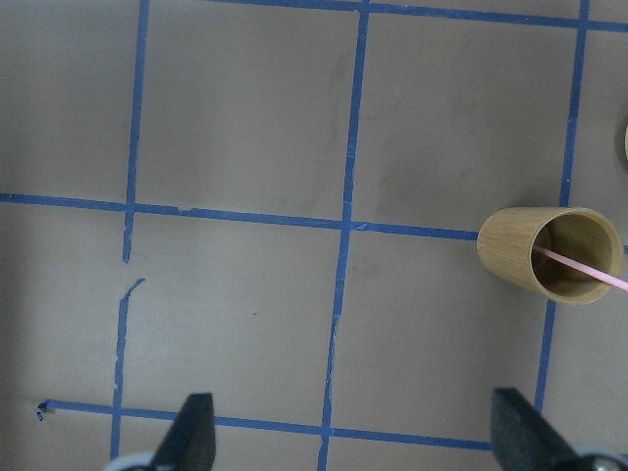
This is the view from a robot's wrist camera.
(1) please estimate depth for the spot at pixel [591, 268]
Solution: The depth is 39.0 centimetres.
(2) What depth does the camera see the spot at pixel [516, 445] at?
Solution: 12.7 centimetres.
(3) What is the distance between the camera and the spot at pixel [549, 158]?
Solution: I'd estimate 49.8 centimetres.
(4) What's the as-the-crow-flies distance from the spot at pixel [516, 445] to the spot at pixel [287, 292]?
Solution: Somewhere around 39.9 centimetres.
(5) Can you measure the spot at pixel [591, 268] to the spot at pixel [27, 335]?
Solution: The distance is about 59.8 centimetres.
